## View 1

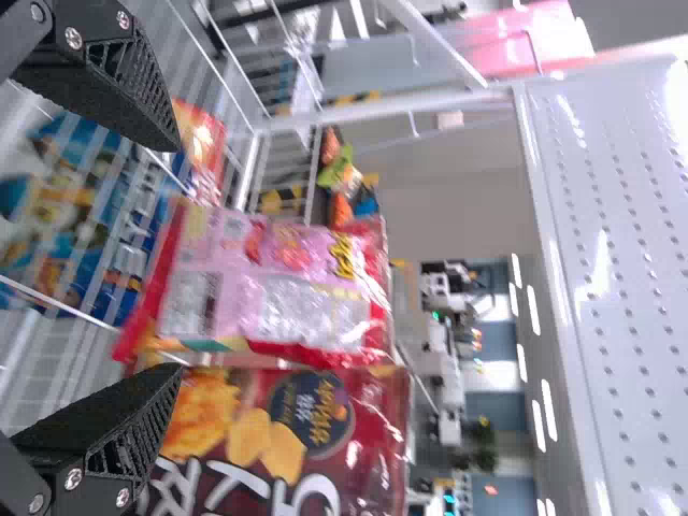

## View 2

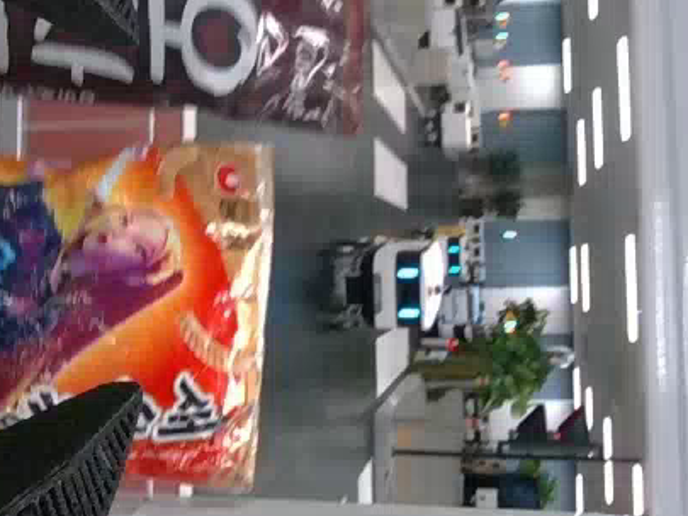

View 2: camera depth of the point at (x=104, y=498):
12.0cm
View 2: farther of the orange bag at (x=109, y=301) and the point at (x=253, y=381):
the point at (x=253, y=381)
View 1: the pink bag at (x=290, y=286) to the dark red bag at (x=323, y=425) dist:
11.8cm
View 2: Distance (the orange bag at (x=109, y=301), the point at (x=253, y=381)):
8.2cm
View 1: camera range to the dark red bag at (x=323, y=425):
33.0cm
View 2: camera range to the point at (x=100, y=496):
11.9cm
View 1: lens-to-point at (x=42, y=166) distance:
43.9cm
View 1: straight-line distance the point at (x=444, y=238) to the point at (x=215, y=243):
204.7cm
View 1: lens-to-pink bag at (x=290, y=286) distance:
37.3cm
